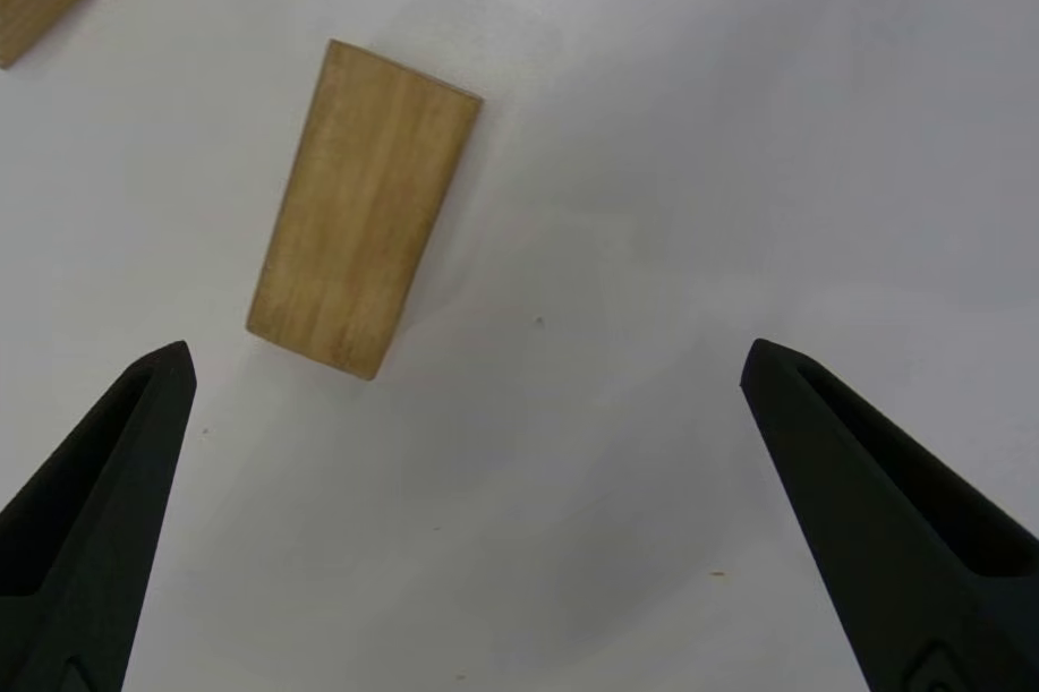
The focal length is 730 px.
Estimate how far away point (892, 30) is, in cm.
14.2
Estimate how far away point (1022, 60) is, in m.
0.141
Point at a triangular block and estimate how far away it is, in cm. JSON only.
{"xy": [14, 14], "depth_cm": 15.2}
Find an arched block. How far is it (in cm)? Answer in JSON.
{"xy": [362, 207], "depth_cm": 14.0}
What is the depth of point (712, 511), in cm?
18.5
